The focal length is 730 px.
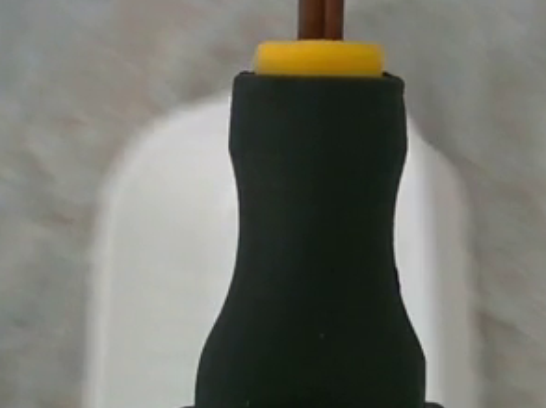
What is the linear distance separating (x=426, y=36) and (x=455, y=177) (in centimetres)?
6.8

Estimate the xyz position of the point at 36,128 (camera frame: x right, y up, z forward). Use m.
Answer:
(-0.163, 0.052, 0.504)

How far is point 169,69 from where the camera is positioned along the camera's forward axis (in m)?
0.426

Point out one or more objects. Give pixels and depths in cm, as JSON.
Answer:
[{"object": "screwdriver", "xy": [309, 290], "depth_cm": 7.4}]

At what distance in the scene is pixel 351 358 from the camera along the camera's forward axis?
0.241 ft

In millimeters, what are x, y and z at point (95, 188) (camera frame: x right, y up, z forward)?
(-109, 10, 450)

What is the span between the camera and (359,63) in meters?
0.076

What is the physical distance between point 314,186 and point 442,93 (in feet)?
0.823

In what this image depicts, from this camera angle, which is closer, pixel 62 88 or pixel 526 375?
pixel 526 375

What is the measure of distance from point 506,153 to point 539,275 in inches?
2.00

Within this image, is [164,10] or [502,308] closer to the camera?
[502,308]

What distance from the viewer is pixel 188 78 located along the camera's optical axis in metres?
0.414

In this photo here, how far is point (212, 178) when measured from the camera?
34.5 centimetres

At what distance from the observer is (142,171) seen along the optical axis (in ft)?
1.097

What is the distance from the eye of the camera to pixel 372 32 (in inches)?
13.37

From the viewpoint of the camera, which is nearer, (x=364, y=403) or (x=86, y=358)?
(x=364, y=403)

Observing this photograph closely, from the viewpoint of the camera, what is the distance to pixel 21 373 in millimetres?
465

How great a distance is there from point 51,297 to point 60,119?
0.118 meters
